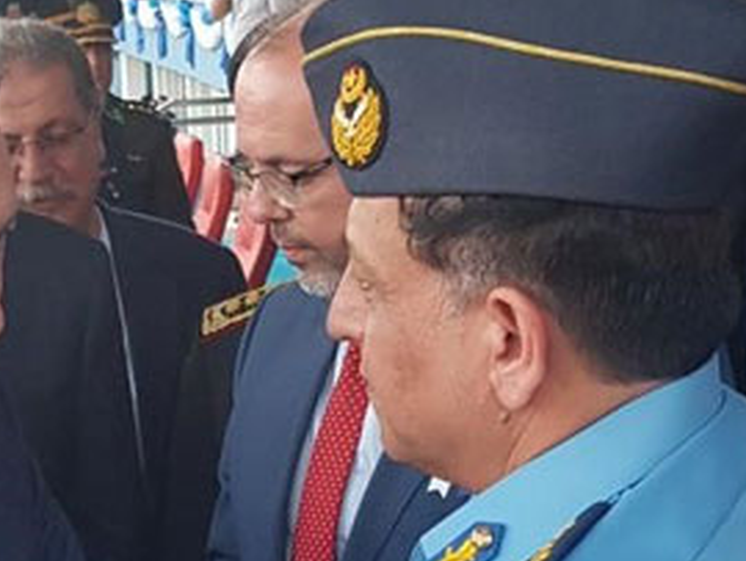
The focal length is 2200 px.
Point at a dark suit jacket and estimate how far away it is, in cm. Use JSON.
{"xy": [261, 551], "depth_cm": 183.1}
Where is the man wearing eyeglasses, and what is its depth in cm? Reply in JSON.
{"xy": [294, 512], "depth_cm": 183.1}
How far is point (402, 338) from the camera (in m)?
1.286
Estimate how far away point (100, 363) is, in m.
2.155
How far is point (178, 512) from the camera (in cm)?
214.5
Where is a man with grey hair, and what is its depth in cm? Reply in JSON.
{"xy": [48, 321], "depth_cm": 214.7}
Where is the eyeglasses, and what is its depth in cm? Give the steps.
Position in the image: (274, 178)
Edges: (233, 178), (324, 172)
Apparent size = √((324 - 233)² + (178 - 172)²) = 91 px
Physical size ≈ 7.6 cm
Distance from the camera = focal length · physical size / apparent size = 2200 · 7.6 / 91 = 183.7 cm
